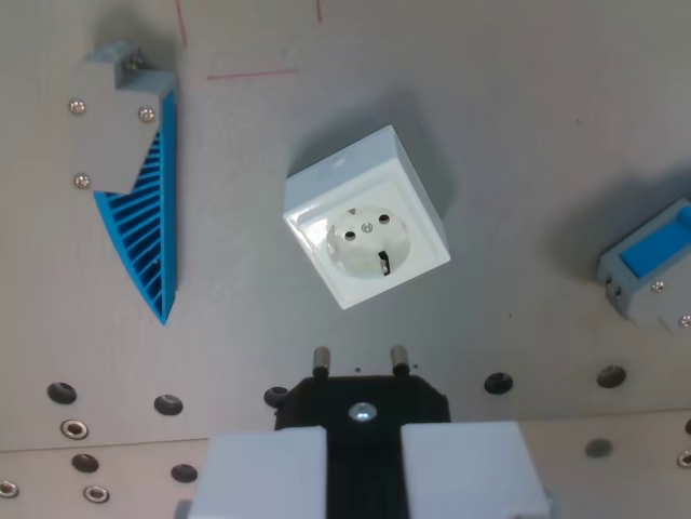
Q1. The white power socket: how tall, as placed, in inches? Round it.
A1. 2 inches.

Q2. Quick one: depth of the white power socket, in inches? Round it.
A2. 13 inches.

